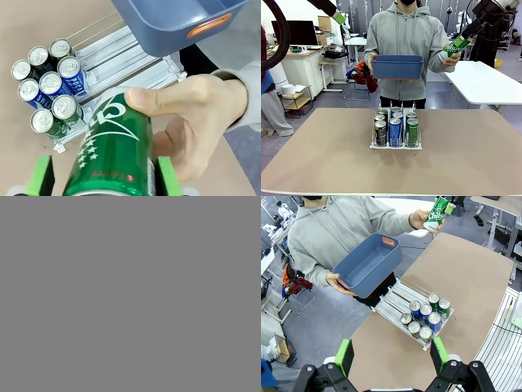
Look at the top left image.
Estimate the camera's range to point (3, 58). I need it in centimetres. Roughly is fine. Just the number. -> 69
Can you tell how far point (99, 34) is from the camera? I need it in centimetres. Roughly is fine. Just the number. -> 70
Depth reading at point (40, 5)? I need it in centimetres. Roughly is fine. Just the number. -> 74
